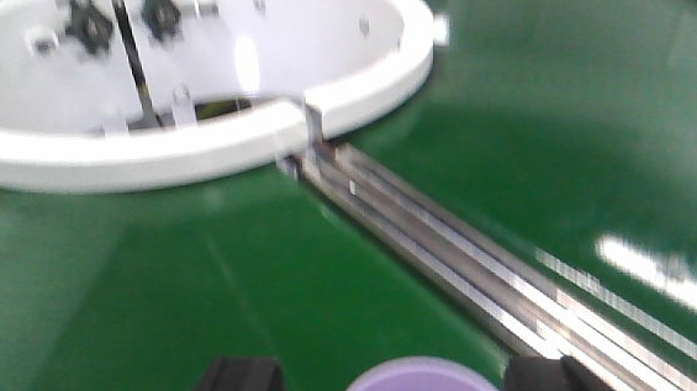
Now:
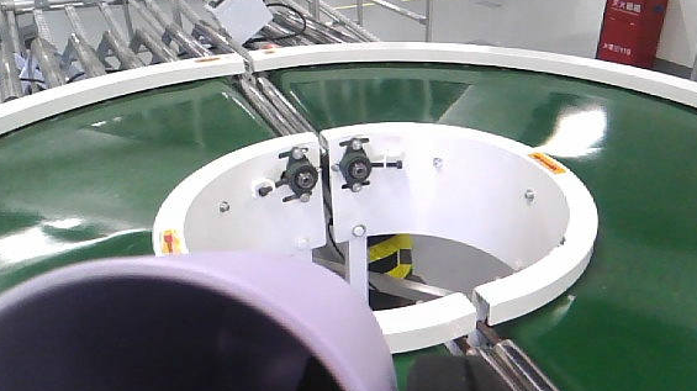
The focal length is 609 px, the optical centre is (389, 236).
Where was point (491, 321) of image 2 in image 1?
[327, 134]
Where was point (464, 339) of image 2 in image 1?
[299, 157]
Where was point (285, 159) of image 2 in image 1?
[66, 9]
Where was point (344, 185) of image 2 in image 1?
[151, 38]
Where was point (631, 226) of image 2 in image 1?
[471, 38]
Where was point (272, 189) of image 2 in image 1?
[54, 43]
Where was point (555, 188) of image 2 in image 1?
[388, 8]
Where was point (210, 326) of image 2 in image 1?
out of view
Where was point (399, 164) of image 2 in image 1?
[214, 9]
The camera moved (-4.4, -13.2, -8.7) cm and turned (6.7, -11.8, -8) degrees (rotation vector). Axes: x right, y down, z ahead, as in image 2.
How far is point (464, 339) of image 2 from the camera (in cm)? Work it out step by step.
Same point in image 1: (299, 157)
Lens distortion: small
Without the rotation = (299, 157) rotated by (-6.7, 11.8, 8) degrees = (432, 226)
Shift in y = 226 - 339 = -113 px
Pixels from centre = 226 - 236 = -10 px
Depth = (focal length · move down - pixels from centre · move ahead) / shift = (609 · (-13.2) - (-10) · (-8.7)) / (-113) = (-8038.8 - 87) / (-113) = -8125.8 / (-113) = 71.9 cm
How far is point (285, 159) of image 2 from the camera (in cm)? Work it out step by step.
Same point in image 1: (66, 9)
Lens distortion: small
Without the rotation = (66, 9) rotated by (-6.7, 11.8, 8) degrees = (246, 71)
Shift in y = 71 - 159 = -88 px
Pixels from centre = 71 - 236 = -165 px
Depth = (focal length · move down - pixels from centre · move ahead) / shift = (609 · (-13.2) - (-165) · (-8.7)) / (-88) = (-8038.8 - 1435.5) / (-88) = -9474.3 / (-88) = 107.7 cm
